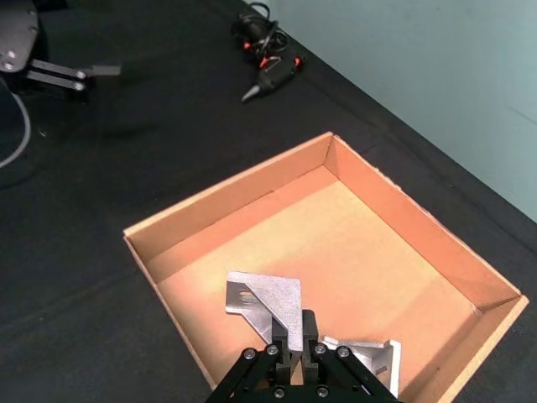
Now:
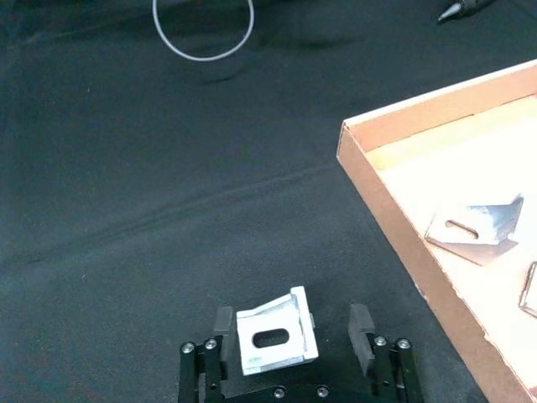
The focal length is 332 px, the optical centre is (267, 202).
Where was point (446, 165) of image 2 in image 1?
[247, 249]
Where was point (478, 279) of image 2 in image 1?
hidden
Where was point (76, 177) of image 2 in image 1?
out of view
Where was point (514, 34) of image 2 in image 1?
[307, 108]
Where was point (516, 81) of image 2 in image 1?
[298, 160]
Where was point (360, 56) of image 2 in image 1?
[168, 142]
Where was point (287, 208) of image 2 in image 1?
[77, 332]
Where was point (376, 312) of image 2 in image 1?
out of view
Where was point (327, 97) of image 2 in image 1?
[131, 192]
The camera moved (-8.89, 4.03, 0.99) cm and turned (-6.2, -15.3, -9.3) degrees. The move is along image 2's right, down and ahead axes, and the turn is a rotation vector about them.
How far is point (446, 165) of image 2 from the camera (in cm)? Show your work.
In image 1: (247, 249)
Lens distortion: small
With the camera's turn undone = (247, 249) rotated by (6.2, 15.3, 9.3) degrees = (332, 217)
Shift in x = 332 - 446 = -114 px
Pixels from centre = 332 - 267 = 65 px
Depth = (focal length * move right - pixels from centre * move ahead) / shift = (332 * (-8.89) - 65 * 0.99) / (-114) = (-2951.48 - 64.35) / (-114) = -3015.83 / (-114) = 26.5 cm
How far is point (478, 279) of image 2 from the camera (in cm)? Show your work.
In image 1: hidden, so can't triangulate
Depth by eye ≈ 21.4 cm
